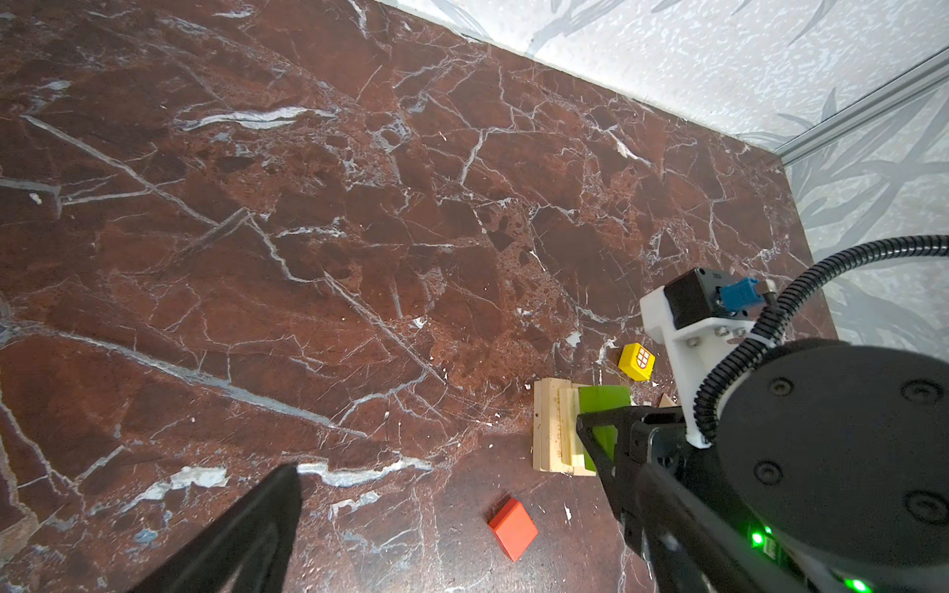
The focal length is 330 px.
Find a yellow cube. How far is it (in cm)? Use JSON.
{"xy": [637, 361], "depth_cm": 37.0}
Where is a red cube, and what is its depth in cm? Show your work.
Pixel: (512, 526)
Edges: (496, 514), (530, 543)
Size in the image = √((530 − 496)² + (543 − 514)²) = 45 px
Physical size ≈ 3.6 cm
Depth = focal length × physical size ÷ size in the image = 330 × 3.6 ÷ 45 = 26.4 cm
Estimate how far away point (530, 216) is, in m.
0.393
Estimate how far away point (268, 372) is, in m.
0.257
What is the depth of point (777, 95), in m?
0.582
